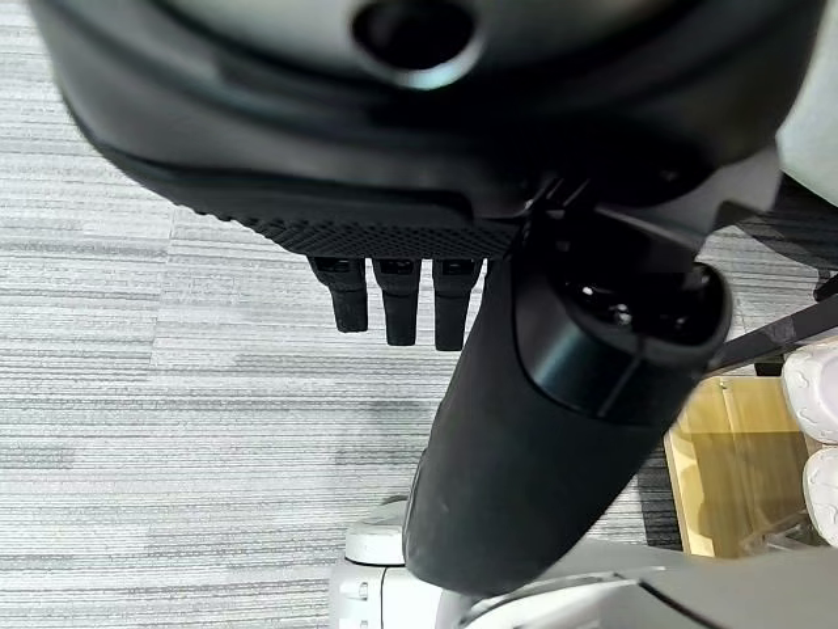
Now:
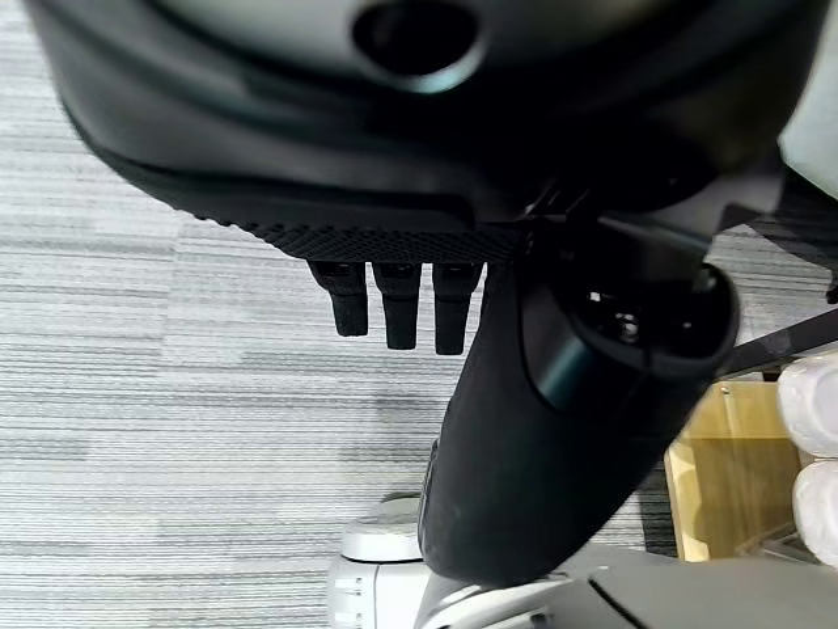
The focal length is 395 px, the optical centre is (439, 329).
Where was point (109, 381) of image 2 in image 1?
[96, 386]
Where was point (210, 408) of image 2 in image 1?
[202, 412]
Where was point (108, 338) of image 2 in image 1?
[95, 342]
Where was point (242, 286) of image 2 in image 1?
[236, 287]
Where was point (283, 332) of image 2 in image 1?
[278, 333]
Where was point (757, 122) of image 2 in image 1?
on the gripper
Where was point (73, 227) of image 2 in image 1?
[61, 228]
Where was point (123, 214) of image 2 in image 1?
[113, 215]
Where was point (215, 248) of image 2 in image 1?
[208, 249]
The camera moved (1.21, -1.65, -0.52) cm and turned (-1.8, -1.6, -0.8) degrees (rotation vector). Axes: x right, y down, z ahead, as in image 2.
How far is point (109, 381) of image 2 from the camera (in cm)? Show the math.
Match in image 1: (96, 386)
Lens distortion: small
With the camera's turn undone = (96, 386) rotated by (1.8, 1.6, 0.8) degrees = (115, 368)
Parallax in y = 368 − 381 = -13 px
Pixels from centre = 368 − 329 = 39 px
Depth = (focal length × move down − pixels from centre × move ahead) / parallax = (395 × (-1.65) − 39 × (-0.52)) / (-13) = (-651.75 − (-20.28)) / (-13) = -631.47 / (-13) = 48.6 cm
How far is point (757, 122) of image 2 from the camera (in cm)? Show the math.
Match in image 1: it moves with the camera, so can't triangulate
Estimated depth ≈ 4.7 cm
